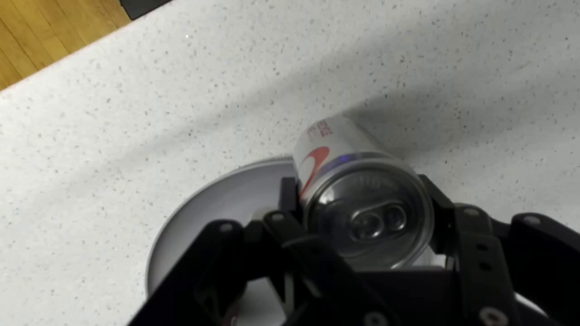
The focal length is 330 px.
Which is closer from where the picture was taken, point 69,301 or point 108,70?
point 108,70

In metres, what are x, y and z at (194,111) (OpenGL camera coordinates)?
(-0.079, 0.039, -0.265)

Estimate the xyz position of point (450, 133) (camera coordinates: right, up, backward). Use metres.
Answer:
(0.136, 0.022, -0.287)

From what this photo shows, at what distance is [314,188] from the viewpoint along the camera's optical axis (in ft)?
0.45

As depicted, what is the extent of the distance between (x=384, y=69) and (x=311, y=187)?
165 mm

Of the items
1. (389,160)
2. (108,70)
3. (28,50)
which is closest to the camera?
(389,160)

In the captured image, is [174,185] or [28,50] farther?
[28,50]

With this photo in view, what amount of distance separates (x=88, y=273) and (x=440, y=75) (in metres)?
0.36

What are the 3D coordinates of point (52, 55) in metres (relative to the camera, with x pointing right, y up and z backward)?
(-0.755, 0.328, -1.040)

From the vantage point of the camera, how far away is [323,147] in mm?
166

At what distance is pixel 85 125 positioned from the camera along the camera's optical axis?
0.862ft

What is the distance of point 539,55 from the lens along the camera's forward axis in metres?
0.27

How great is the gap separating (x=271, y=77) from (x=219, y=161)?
83 mm

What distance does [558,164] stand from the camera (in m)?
0.30

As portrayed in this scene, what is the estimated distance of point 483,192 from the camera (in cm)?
30.9

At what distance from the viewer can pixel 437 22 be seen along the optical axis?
0.26 m

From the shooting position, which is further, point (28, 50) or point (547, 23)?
point (28, 50)

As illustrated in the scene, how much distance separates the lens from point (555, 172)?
1.007ft

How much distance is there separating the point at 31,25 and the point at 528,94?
128.0 cm

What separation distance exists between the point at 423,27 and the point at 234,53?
0.15 m

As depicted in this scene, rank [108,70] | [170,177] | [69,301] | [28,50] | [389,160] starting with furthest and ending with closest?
[28,50], [69,301], [170,177], [108,70], [389,160]

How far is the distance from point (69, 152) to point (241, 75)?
0.15 metres

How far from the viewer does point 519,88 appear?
0.910 feet
